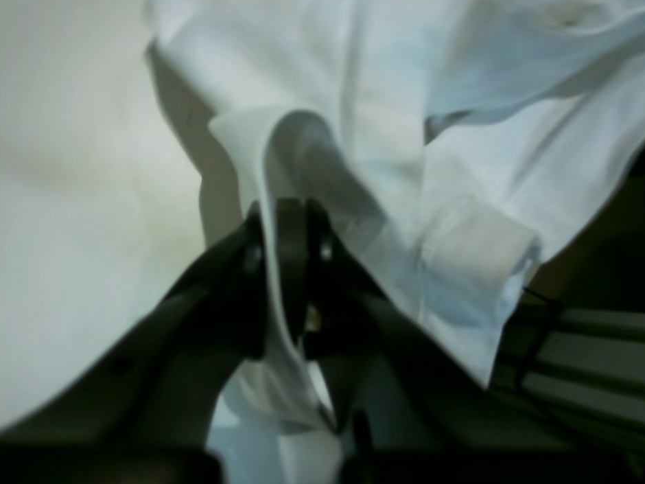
Q: Please report the distance between the lens and point (x=58, y=382). Give it in millimeters.
A: roughly 148 millimeters
Q: How far back from the lens is point (x=58, y=127)? Give it in millimeters.
A: roughly 150 millimeters
Q: How far from point (x=58, y=127) is point (x=9, y=127)? Give it in millimeters.
A: roughly 18 millimeters
Q: Depth of point (x=20, y=190) from the viewer? Give it in millimeters.
A: roughly 144 millimeters
Q: Depth estimate for point (x=30, y=195), please. Give it in millimeters.
A: roughly 146 millimeters
Q: Distance between point (x=30, y=195) and point (x=58, y=382) please
Give it in millimeters.
A: roughly 80 millimeters
Q: So is point (x=12, y=147) further from the camera than 69 millimeters, would you say?
A: yep
Q: Find the distance between point (x=226, y=176) and the camera. Give it in millimeters.
A: roughly 175 millimeters
